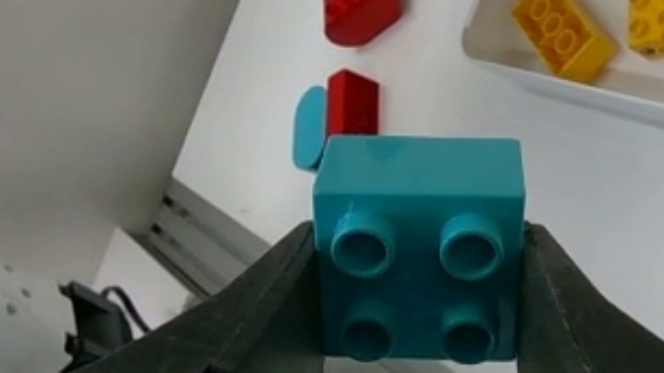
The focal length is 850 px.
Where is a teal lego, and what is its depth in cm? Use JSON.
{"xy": [419, 214], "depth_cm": 12.7}
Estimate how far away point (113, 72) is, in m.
0.818
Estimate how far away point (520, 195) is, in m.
0.127
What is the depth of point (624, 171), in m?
0.426
